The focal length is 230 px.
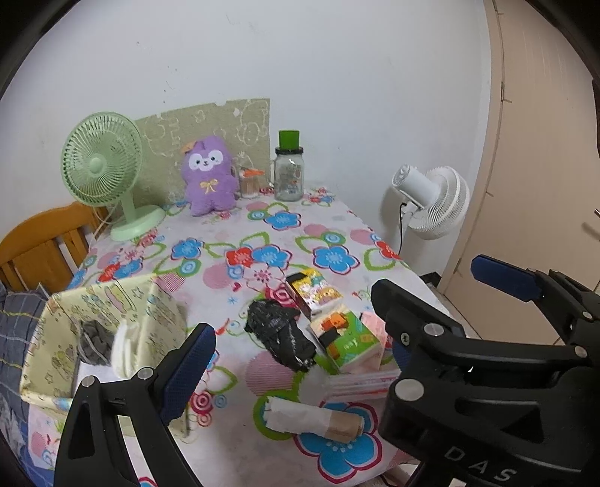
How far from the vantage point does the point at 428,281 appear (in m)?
1.378

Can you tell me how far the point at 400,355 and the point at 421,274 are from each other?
4.667 feet

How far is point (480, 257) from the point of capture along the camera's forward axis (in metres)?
0.127

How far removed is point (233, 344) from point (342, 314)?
0.453ft

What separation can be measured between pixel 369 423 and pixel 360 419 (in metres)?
0.018

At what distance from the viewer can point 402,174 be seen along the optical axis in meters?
0.673

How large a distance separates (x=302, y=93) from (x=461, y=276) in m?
1.267

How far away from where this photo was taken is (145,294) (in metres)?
0.216

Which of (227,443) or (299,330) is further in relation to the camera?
(299,330)

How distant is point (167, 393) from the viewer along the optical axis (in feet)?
0.204

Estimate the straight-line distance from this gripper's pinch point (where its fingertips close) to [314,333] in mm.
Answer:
139

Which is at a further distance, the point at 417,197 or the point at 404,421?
the point at 417,197

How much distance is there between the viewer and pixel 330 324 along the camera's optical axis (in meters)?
0.259

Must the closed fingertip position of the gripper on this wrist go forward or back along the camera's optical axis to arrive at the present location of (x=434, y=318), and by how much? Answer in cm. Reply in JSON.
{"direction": "back", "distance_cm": 5.9}

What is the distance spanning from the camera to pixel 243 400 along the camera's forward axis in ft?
0.674

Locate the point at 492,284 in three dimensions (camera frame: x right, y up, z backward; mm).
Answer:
(131, -16, -118)

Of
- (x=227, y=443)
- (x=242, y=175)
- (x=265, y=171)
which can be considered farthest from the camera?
(x=265, y=171)

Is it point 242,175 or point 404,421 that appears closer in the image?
point 404,421

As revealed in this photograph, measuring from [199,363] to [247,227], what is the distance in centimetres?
42.3

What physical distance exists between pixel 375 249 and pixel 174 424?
0.418 m

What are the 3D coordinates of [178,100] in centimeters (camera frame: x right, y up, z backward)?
(-33.8, 44.1, -44.9)

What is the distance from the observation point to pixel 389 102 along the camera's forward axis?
24.46 inches

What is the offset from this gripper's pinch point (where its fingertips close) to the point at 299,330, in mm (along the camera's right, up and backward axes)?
(-2, -42, -119)

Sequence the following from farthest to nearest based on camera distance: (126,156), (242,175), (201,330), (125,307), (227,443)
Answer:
(242,175)
(126,156)
(125,307)
(227,443)
(201,330)

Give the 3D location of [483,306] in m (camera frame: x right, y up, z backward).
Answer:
(1.041, -0.257, -1.003)

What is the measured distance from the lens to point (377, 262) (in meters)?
0.394

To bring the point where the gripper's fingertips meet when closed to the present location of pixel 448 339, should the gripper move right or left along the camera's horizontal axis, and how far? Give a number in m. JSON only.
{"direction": "right", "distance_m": 0.046}
